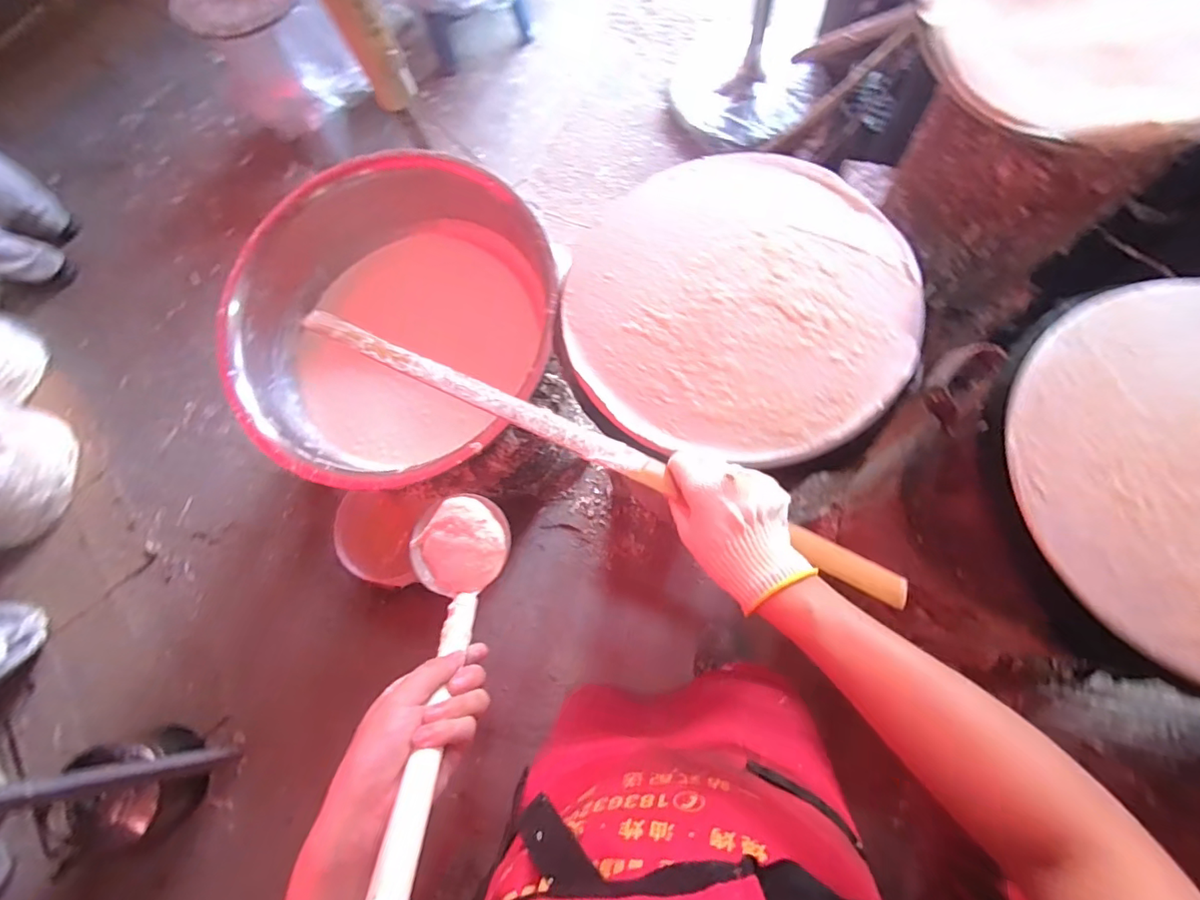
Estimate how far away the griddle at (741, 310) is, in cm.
56.2
